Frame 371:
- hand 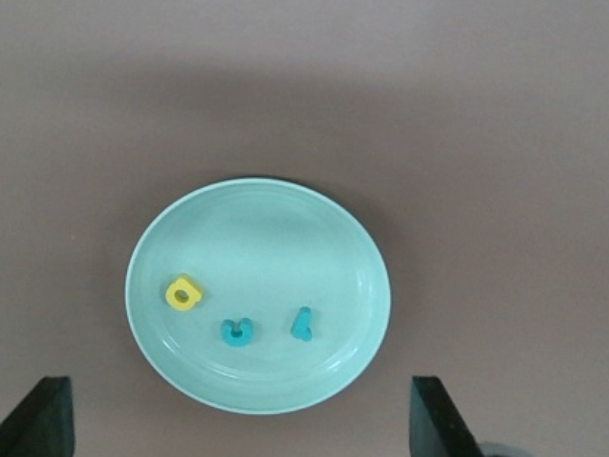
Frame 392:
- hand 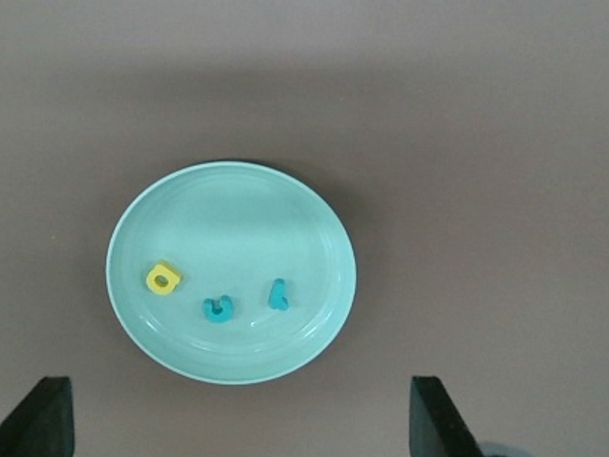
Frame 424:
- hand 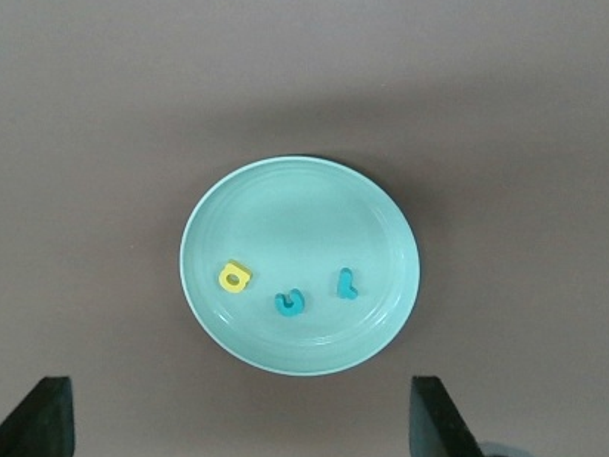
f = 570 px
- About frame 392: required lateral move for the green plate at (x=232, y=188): left
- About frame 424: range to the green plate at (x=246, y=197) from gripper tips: 32 cm
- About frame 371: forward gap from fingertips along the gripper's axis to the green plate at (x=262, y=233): 27 cm
